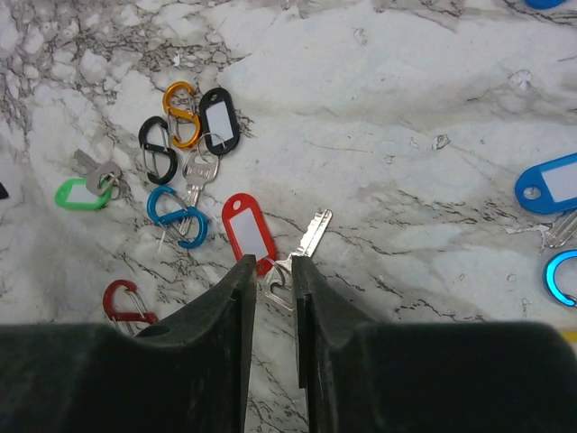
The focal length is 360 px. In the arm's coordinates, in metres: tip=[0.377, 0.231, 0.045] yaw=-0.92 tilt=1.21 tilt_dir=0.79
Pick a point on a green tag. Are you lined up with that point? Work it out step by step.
Green tag: at (73, 196)
Going straight down, the gripper lands at: (298, 272)
Offset right in the picture: about -0.162 m
Offset up in the picture: about 0.062 m
Picture right, in the arm's axes = (cos(yaw), sin(yaw)) = (cos(-0.92), sin(-0.92)) = (0.606, -0.796)
Picture up, in the arm's axes = (-sin(yaw), cos(yaw)) = (0.796, 0.606)
Move = offset right * picture right + offset up * picture up = -0.162 * (0.606, -0.796) + 0.062 * (0.796, 0.606) = (-0.049, 0.167) m
New position = tip + move = (0.377, 0.231) + (-0.049, 0.167) = (0.328, 0.398) m
Length of the move = sqrt((-0.049)^2 + 0.167^2) = 0.174 m
Lined up (within 0.02 m)? 0.174 >= 0.02, so no
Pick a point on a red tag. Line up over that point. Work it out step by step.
Red tag: at (249, 236)
Going straight down, the gripper lands at: (298, 272)
Offset right in the picture: about -0.026 m
Offset up in the picture: about 0.020 m
Picture right, in the arm's axes = (cos(yaw), sin(yaw)) = (cos(-0.92), sin(-0.92)) = (0.606, -0.796)
Picture up, in the arm's axes = (-sin(yaw), cos(yaw)) = (0.796, 0.606)
Move = offset right * picture right + offset up * picture up = -0.026 * (0.606, -0.796) + 0.020 * (0.796, 0.606) = (0.000, 0.033) m
New position = tip + move = (0.377, 0.231) + (0.000, 0.033) = (0.377, 0.264) m
Length of the move = sqrt(0.000^2 + 0.033^2) = 0.033 m
Lined up to begin with (within 0.02 m)? 0.033 >= 0.02, so no
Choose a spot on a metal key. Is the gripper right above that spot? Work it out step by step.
Metal key: at (311, 238)
Going straight down, the gripper lands at: (298, 272)
Offset right in the picture: about 0.009 m
Offset up in the picture: about 0.016 m
Picture right, in the arm's axes = (cos(yaw), sin(yaw)) = (cos(-0.92), sin(-0.92)) = (0.606, -0.796)
Picture up, in the arm's axes = (-sin(yaw), cos(yaw)) = (0.796, 0.606)
Move = offset right * picture right + offset up * picture up = 0.009 * (0.606, -0.796) + 0.016 * (0.796, 0.606) = (0.018, 0.003) m
New position = tip + move = (0.377, 0.231) + (0.018, 0.003) = (0.395, 0.234) m
Length of the move = sqrt(0.018^2 + 0.003^2) = 0.018 m
Lined up (within 0.02 m)? 0.018 < 0.02, so yes
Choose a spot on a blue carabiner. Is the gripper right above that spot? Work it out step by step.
Blue carabiner: at (552, 270)
Going straight down, the gripper lands at: (298, 272)
Offset right in the picture: about 0.107 m
Offset up in the picture: about -0.007 m
Picture right, in the arm's axes = (cos(yaw), sin(yaw)) = (cos(-0.92), sin(-0.92)) = (0.606, -0.796)
Picture up, in the arm's axes = (-sin(yaw), cos(yaw)) = (0.796, 0.606)
Move = offset right * picture right + offset up * picture up = 0.107 * (0.606, -0.796) + (-0.007) * (0.796, 0.606) = (0.059, -0.089) m
New position = tip + move = (0.377, 0.231) + (0.059, -0.089) = (0.436, 0.142) m
Length of the move = sqrt(0.059^2 + (-0.089)^2) = 0.107 m
Lined up (within 0.02 m)? 0.107 >= 0.02, so no
